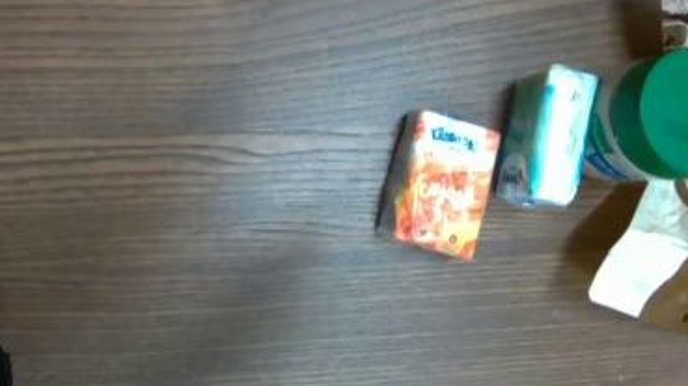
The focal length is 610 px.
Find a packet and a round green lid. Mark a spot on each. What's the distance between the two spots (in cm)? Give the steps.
Packet: pixel (446, 153), depth ≈ 33.7 cm
Round green lid: pixel (683, 97), depth ≈ 30.0 cm
Offset in the image plane ≈ 11.5 cm
Depth offset = 33.7 - 30.0 = 3.7 cm
Distance = √(offset in the image plane² + depth offset²) = √(11.5² + 3.7²) = 12.1 cm
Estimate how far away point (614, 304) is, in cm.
34.7
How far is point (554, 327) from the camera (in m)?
0.370
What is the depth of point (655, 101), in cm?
29.7
